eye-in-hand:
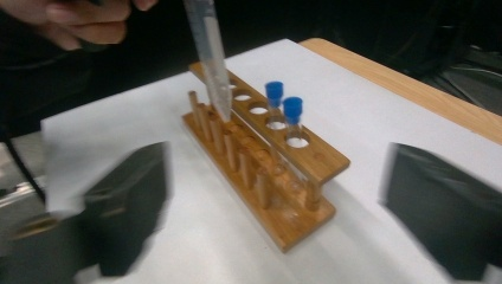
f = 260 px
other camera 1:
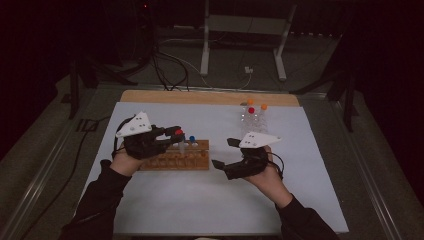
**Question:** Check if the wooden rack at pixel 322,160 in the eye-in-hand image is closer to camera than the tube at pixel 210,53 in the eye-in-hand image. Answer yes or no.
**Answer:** No

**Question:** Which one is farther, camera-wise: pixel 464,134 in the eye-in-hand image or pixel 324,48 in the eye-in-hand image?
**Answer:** Pixel 324,48 in the eye-in-hand image

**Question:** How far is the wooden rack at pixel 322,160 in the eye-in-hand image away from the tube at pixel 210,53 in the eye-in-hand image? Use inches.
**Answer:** 4.7 inches

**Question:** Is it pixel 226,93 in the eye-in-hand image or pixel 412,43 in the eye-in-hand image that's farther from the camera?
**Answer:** Pixel 412,43 in the eye-in-hand image

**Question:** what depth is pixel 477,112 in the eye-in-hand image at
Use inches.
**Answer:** 15.6 inches

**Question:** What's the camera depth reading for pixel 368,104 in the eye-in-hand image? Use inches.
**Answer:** 15.7 inches

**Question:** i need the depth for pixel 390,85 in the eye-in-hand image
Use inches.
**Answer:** 18.3 inches

